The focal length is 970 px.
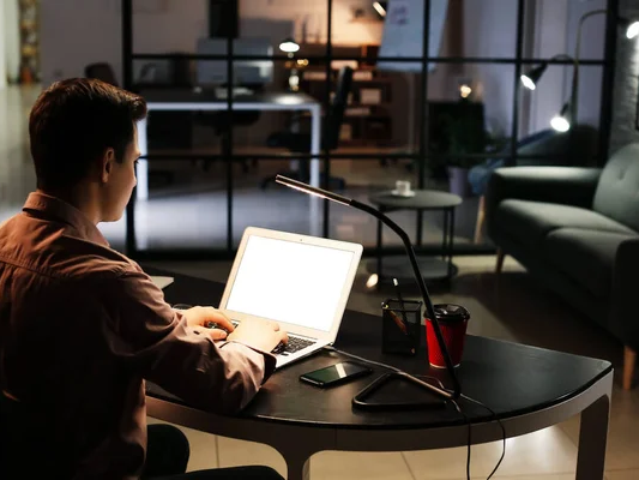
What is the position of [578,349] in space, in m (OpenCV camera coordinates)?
(1.16, 0.49, 4.34)

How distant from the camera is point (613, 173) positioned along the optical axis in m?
5.47

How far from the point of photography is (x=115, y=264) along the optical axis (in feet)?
5.08

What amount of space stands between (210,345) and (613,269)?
9.15 ft

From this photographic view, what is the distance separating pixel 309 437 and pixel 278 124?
452cm

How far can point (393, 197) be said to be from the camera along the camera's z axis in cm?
534

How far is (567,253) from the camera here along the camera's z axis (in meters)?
4.58

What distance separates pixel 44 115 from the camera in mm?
1545

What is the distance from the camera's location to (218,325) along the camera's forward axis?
2.11m

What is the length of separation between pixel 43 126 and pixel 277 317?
78 centimetres

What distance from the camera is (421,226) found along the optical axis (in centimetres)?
612

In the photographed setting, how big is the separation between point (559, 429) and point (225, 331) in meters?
1.83

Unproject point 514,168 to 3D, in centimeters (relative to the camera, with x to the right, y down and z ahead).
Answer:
(116, -42, 575)

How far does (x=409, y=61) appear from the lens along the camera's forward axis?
598cm

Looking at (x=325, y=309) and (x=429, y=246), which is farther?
(x=429, y=246)

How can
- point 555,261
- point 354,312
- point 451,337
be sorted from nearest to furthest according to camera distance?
1. point 451,337
2. point 354,312
3. point 555,261

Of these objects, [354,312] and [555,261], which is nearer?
[354,312]

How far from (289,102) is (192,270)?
1216 millimetres

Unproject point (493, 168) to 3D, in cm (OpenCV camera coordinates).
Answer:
(111, -46, 620)

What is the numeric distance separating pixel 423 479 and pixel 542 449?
48 centimetres

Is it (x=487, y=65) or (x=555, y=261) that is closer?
(x=555, y=261)

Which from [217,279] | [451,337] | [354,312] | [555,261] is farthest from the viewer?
[217,279]

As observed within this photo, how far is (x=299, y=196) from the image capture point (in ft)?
22.4
